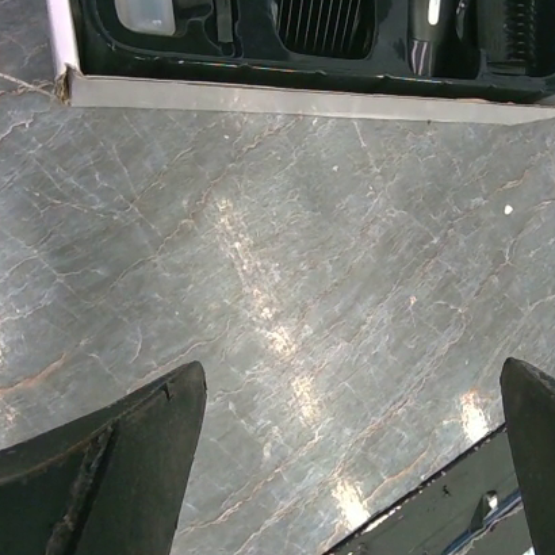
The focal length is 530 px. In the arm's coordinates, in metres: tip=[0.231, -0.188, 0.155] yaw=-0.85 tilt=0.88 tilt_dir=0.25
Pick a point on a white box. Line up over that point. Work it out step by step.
White box: at (77, 88)
Going straight down, the gripper lands at: (220, 309)
Gap right in the image ~ -0.061 m
Gap up in the image ~ 0.095 m
Image right, in the arm's axes = (cos(yaw), sin(yaw)) = (cos(-0.85), sin(-0.85)) = (0.660, -0.751)
Image up, in the arm's axes = (-sin(yaw), cos(yaw)) = (0.751, 0.660)
Move = gap right * image right + gap up * image up = -0.061 * (0.660, -0.751) + 0.095 * (0.751, 0.660) = (0.031, 0.109) m
Target = tip + move = (0.231, -0.188) + (0.031, 0.109) = (0.262, -0.079) m
Length of the move = sqrt(0.031**2 + 0.109**2) = 0.113 m
Lined up already (within 0.02 m)? 0.113 >= 0.02, so no
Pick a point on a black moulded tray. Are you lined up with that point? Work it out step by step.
Black moulded tray: at (360, 57)
Going straight down, the gripper lands at: (220, 309)
Gap right in the image ~ 0.053 m
Gap up in the image ~ 0.118 m
Image right, in the arm's axes = (cos(yaw), sin(yaw)) = (cos(-0.85), sin(-0.85)) = (0.660, -0.751)
Image up, in the arm's axes = (-sin(yaw), cos(yaw)) = (0.751, 0.660)
Move = gap right * image right + gap up * image up = 0.053 * (0.660, -0.751) + 0.118 * (0.751, 0.660) = (0.124, 0.038) m
Target = tip + move = (0.231, -0.188) + (0.124, 0.038) = (0.355, -0.150) m
Length of the move = sqrt(0.124**2 + 0.038**2) = 0.130 m
Lined up (within 0.02 m)? 0.130 >= 0.02, so no
